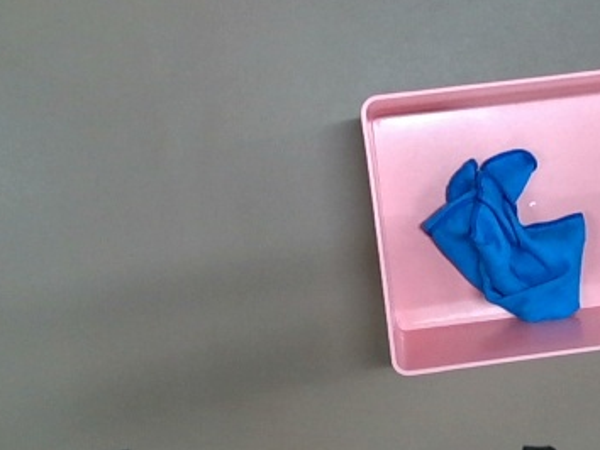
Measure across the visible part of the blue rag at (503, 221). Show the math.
Actual size ≈ 17.2 cm
Endpoints: (458, 172), (579, 304)
Size in pixels = √((579 - 458)² + (304 - 172)²) = 179 px
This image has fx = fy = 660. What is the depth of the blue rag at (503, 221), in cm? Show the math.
Distance = focal length · actual size / size in pixels = 660 · 17.2 / 179 = 63.4 cm
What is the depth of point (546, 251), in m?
0.61
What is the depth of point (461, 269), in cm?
64.0
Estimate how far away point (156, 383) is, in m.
0.66
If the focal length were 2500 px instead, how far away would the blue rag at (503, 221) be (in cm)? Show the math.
Distance = focal length · actual size / size in pixels = 2500 · 17.2 / 179 = 240.2 cm
